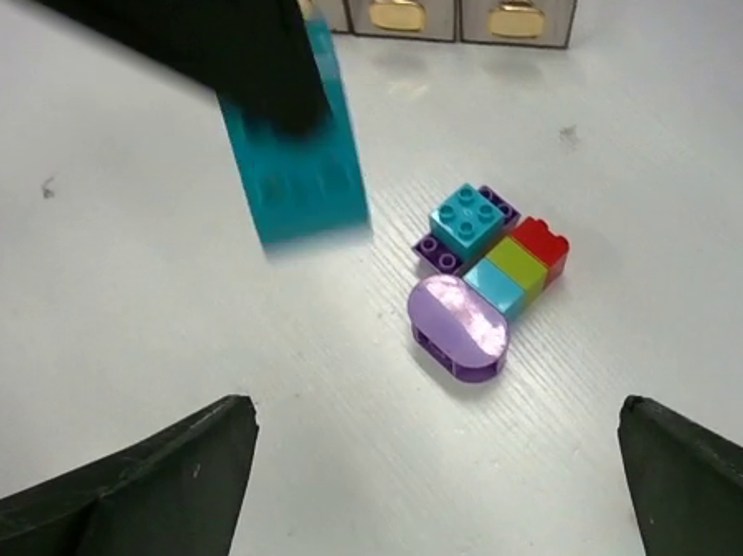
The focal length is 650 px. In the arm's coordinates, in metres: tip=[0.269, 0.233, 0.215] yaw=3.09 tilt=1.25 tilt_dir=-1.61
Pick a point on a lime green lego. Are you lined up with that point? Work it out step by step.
Lime green lego: pixel (507, 254)
Going straight down, the gripper lands at: (452, 513)
Error right in the picture ≈ 0.032 m
Error up in the picture ≈ 0.138 m
Picture right, in the arm's axes = (cos(yaw), sin(yaw)) = (cos(3.09), sin(3.09)) = (-0.999, 0.052)
Picture up, in the arm's axes = (-sin(yaw), cos(yaw)) = (-0.052, -0.999)
Move = error right × picture right + error up × picture up = 0.032 × (-0.999, 0.052) + 0.138 × (-0.052, -0.999) = (-0.039, -0.136) m
New position = tip + move = (0.269, 0.233) + (-0.039, -0.136) = (0.230, 0.097) m
Length of the move = √((-0.039)² + (-0.136)²) = 0.141 m
Lined up (within 0.02 m)? 0.141 ≥ 0.02, so no
